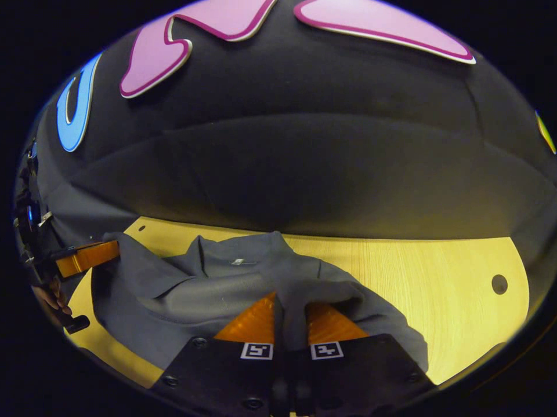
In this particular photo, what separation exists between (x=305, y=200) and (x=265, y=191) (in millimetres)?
54

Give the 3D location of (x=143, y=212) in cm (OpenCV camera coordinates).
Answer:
(-38.5, 0.9, 42.5)

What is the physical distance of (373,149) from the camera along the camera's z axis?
152mm

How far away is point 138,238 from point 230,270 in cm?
37.1

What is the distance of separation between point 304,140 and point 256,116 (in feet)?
0.167

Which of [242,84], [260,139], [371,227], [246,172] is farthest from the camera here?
[371,227]

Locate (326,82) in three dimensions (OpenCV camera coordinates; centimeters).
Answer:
(3.6, -11.3, 11.0)

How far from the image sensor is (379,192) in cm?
19.7

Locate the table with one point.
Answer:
(435, 289)

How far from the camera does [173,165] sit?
0.222 m

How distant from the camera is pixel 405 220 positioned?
231 millimetres

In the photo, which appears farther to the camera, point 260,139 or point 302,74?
point 260,139

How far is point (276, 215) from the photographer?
0.286 metres

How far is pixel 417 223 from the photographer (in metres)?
0.229

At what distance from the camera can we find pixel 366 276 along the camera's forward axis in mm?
240

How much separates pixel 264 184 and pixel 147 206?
13.54 inches

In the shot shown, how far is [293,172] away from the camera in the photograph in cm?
20.1

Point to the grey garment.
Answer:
[214,284]

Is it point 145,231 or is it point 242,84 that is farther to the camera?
point 145,231
